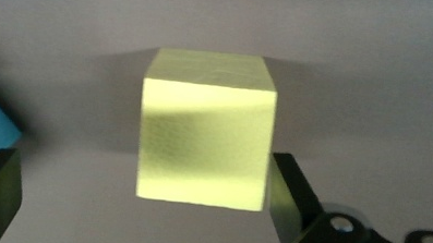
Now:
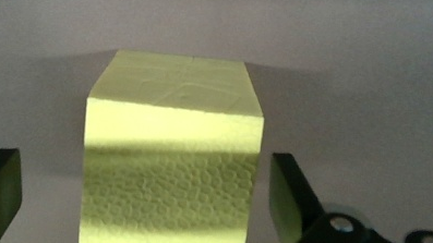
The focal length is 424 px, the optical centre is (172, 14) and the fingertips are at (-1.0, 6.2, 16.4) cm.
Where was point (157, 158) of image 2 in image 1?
[197, 123]
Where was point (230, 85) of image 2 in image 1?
[251, 71]
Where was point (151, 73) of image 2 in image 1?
[188, 63]
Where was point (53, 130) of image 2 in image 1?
[108, 112]
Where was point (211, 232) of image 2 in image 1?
[238, 182]
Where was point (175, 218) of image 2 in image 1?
[210, 171]
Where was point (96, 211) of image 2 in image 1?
[150, 165]
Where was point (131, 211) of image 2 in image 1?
[177, 165]
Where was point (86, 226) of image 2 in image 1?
[143, 177]
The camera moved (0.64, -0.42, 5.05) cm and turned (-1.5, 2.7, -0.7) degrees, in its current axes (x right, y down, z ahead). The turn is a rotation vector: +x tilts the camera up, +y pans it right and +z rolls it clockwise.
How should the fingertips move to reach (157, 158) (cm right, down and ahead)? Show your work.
Match in image 1: (197, 123)
Lens distortion: small
With the camera's turn undone = (197, 123) rotated by (1.5, -2.7, 0.7) degrees = (176, 111)
Parallax in y = 111 - 158 = -47 px
Pixels from centre = 111 - 14 = 97 px
Depth = (focal length * move down - pixels from centre * move ahead) / parallax = (424 * (-0.42) - 97 * 5.05) / (-47) = (-178.08 - 489.85) / (-47) = -667.93 / (-47) = 14.2 cm
Right of the camera = (x - centre x) * depth / focal length = (157 - 172) * 14.2 / 424 = -0.5 cm
Down from the camera = (y - centre y) * depth / focal length = (158 - 14) * 14.2 / 424 = 4.8 cm
Offset = (right, down, depth) - fingertips = (-0.5, 4.8, 14.2) - (-1.0, 6.2, 16.4) = (0.5, -1.4, -2.2) cm
Between the fingers? maybe
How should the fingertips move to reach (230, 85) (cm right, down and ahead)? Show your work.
Match in image 1: (251, 71)
Lens distortion: small
With the camera's turn undone = (251, 71) rotated by (1.5, -2.7, 0.7) degrees = (230, 60)
Parallax in y = 60 - 85 = -25 px
Pixels from centre = 60 - 14 = 46 px
Depth = (focal length * move down - pixels from centre * move ahead) / parallax = (424 * (-0.42) - 46 * 5.05) / (-25) = (-178.08 - 232.3) / (-25) = -410.38 / (-25) = 16.4 cm
Right of the camera = (x - centre x) * depth / focal length = (230 - 172) * 16.4 / 424 = 2.2 cm
Down from the camera = (y - centre y) * depth / focal length = (85 - 14) * 16.4 / 424 = 2.7 cm
Offset = (right, down, depth) - fingertips = (2.2, 2.7, 16.4) - (-1.0, 6.2, 16.4) = (3.2, -3.5, 0.0) cm
Between the fingers? no
